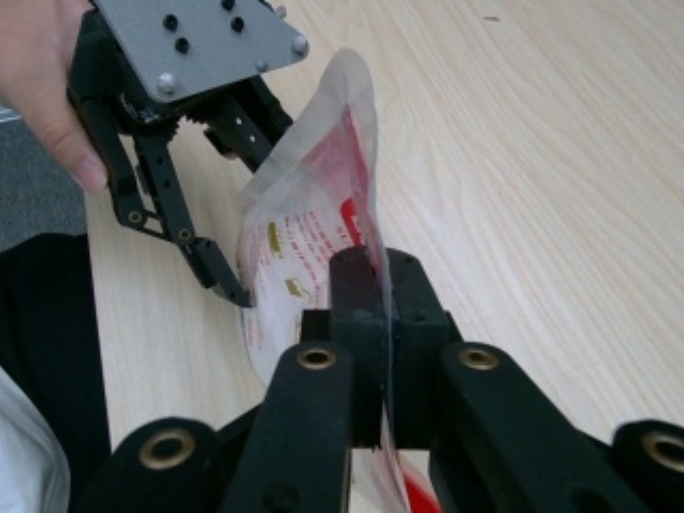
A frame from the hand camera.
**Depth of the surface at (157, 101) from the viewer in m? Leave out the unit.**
0.154

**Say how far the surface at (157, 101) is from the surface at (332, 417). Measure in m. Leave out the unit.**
0.134

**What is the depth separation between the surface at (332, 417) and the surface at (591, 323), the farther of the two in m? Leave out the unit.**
0.236

